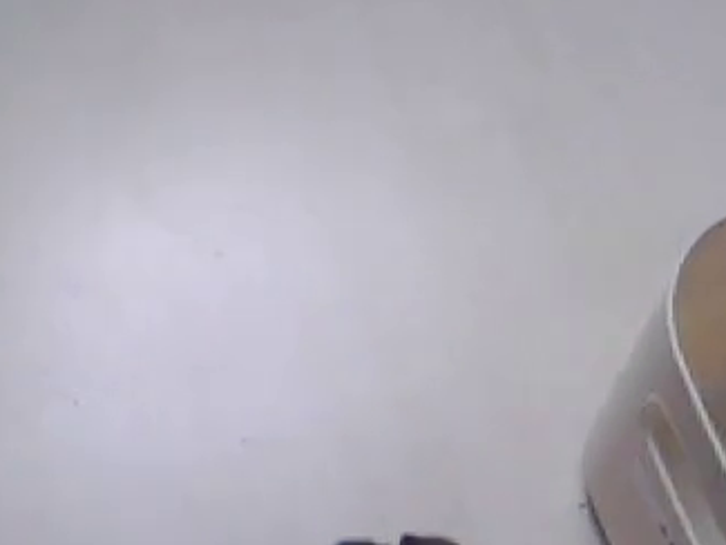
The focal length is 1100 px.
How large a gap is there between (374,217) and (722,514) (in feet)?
0.788

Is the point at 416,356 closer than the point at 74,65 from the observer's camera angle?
Yes

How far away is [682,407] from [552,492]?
129 mm

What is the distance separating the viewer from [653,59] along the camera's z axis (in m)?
0.587

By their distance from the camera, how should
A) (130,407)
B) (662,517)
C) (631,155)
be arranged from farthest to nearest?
(631,155) > (130,407) > (662,517)

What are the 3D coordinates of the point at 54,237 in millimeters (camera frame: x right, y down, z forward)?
(-141, -16, 512)

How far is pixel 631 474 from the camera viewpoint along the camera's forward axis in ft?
1.350

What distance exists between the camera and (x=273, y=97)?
1.838 ft

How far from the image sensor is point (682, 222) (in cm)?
53.8

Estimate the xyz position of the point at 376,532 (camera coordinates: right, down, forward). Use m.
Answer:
(0.006, 0.108, 0.453)

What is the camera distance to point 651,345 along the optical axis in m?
0.374

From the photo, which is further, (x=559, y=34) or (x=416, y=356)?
(x=559, y=34)

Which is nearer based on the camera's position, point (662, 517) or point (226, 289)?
point (662, 517)

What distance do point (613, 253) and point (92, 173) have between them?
251 millimetres

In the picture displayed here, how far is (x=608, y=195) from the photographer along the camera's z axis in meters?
0.543

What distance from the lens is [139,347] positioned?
488 mm

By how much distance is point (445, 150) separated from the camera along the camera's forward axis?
1.806 feet

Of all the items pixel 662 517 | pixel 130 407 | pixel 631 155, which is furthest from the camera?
pixel 631 155

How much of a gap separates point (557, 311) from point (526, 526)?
0.343 ft

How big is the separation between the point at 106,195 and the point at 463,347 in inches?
7.19

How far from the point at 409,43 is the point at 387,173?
0.083m

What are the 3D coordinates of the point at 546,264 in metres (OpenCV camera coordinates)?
(0.087, -0.004, 0.521)

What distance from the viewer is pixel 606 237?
53.0 cm
